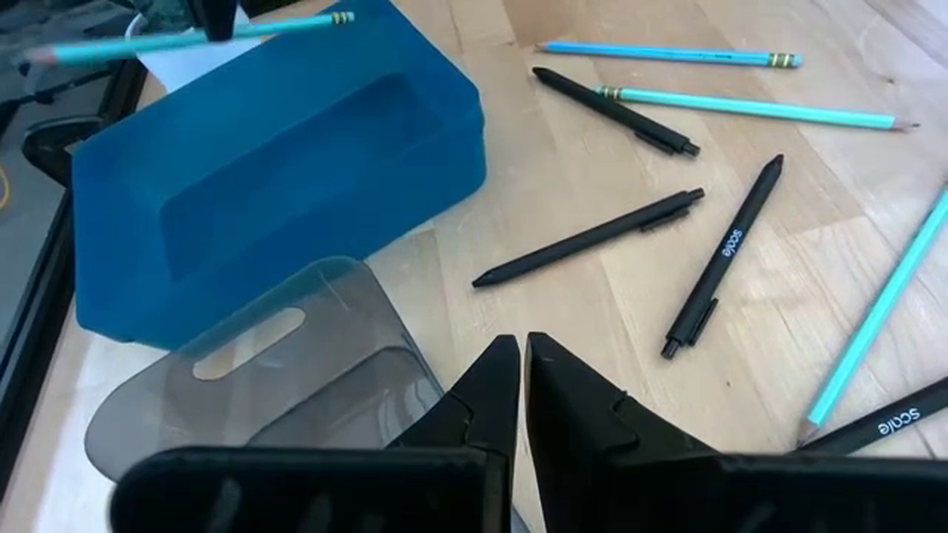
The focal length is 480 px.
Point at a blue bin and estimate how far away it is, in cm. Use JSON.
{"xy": [311, 150], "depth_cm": 38.6}
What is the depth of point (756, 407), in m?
0.220
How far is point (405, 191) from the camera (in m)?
0.291
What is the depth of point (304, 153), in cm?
38.6
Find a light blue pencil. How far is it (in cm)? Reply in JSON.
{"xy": [778, 59], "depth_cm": 31.9}
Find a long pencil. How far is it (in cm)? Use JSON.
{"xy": [856, 119], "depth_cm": 28.2}
